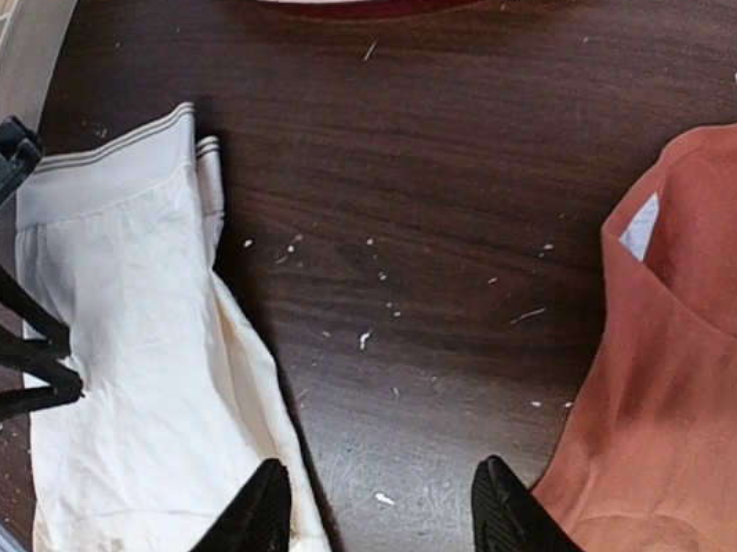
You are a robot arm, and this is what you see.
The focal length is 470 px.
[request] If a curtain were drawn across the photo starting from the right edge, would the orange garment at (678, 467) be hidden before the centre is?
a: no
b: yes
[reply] b
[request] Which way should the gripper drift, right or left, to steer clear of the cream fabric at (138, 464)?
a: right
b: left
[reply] a
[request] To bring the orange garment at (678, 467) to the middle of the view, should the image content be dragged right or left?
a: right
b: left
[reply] b
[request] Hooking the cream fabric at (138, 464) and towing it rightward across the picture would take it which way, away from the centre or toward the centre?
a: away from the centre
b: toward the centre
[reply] b
